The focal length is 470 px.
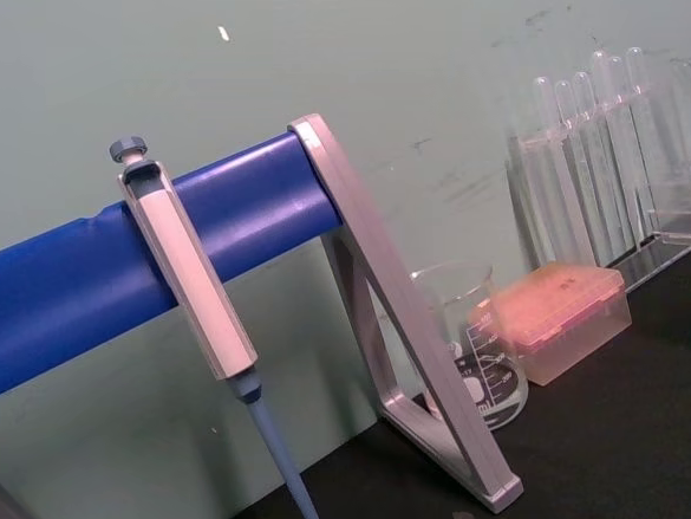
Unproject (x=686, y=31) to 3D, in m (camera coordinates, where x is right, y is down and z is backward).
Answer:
(0.516, -0.345, -0.684)

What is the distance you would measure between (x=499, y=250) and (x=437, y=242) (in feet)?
0.301

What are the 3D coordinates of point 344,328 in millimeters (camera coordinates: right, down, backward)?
(-1, 76, -523)

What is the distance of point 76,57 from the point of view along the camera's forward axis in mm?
413

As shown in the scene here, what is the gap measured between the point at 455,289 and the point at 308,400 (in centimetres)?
20.3

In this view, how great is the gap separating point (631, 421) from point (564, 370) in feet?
0.305

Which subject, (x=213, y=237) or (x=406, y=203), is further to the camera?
(x=406, y=203)

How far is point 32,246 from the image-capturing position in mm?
252

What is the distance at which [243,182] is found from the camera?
0.949 feet

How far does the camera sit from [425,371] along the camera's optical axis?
1.126ft

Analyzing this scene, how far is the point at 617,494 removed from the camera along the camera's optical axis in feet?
1.154

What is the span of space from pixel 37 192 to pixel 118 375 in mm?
183

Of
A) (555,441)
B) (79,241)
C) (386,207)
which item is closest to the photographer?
(79,241)

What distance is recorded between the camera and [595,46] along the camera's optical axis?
24.44 inches

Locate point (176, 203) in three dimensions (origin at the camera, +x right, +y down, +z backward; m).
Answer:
(-0.092, -0.030, -0.254)

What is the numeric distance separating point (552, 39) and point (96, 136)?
21.91 inches

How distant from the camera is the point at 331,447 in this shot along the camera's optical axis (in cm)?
52.8

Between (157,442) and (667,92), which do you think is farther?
(667,92)

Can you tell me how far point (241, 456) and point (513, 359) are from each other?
300 mm

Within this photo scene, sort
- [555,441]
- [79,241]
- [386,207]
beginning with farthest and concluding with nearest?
[386,207] > [555,441] > [79,241]

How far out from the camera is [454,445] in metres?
0.421

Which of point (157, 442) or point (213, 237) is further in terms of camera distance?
point (157, 442)

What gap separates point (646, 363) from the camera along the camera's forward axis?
0.462 m
